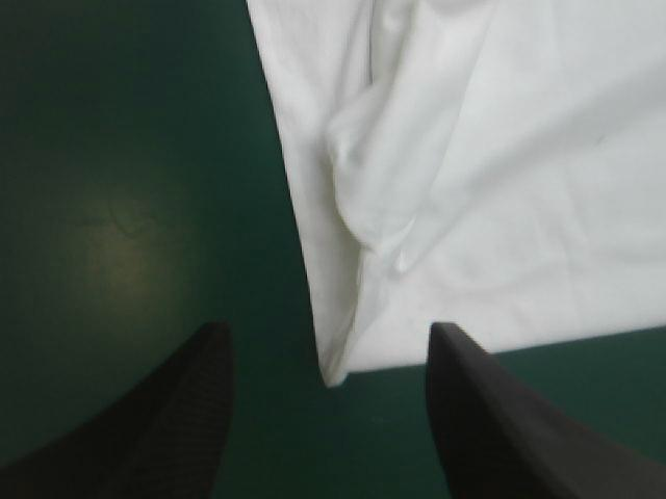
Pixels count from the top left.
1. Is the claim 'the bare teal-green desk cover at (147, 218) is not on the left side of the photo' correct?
No.
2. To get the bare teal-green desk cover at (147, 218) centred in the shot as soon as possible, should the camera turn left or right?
Left.
